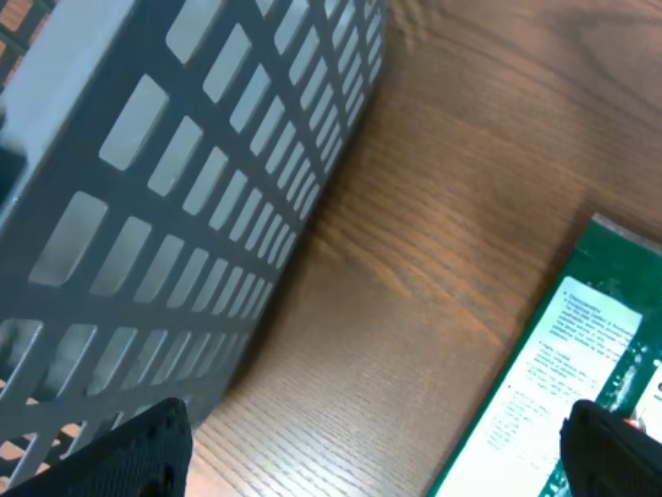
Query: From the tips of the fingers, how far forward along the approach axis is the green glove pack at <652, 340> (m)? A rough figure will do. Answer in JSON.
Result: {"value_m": 0.16}
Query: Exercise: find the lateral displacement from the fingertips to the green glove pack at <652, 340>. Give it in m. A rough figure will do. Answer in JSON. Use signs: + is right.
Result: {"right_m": 0.17}
